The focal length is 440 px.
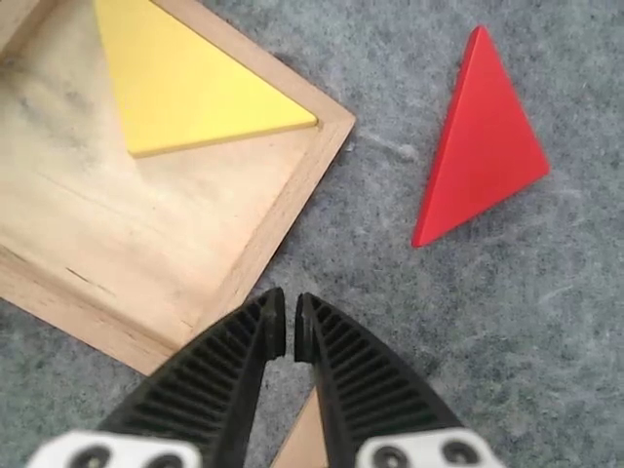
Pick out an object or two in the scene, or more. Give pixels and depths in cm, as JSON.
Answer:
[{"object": "red triangle", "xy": [483, 147], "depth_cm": 18.4}]

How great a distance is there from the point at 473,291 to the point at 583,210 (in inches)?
2.58

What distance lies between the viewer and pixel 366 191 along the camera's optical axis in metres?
0.181

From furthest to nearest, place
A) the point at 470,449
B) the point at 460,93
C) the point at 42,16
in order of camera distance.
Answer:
the point at 460,93 → the point at 42,16 → the point at 470,449

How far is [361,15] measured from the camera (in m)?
0.183

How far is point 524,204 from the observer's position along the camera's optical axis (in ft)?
0.641

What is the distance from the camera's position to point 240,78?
0.164m

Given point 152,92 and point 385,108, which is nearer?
point 152,92

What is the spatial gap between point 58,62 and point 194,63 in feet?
0.155

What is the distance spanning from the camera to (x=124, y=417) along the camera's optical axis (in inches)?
3.14

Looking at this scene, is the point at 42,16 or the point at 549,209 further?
the point at 549,209

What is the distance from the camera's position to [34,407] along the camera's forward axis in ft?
0.510

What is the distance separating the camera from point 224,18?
172 millimetres

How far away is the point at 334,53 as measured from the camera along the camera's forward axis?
18.0 centimetres

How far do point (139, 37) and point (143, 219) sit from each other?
0.066m

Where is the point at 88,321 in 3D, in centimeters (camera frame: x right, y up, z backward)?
(-7.7, -3.3, -15.8)

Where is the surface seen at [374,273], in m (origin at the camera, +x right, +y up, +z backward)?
(0.028, -0.018, -0.182)

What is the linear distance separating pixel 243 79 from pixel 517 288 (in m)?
0.144
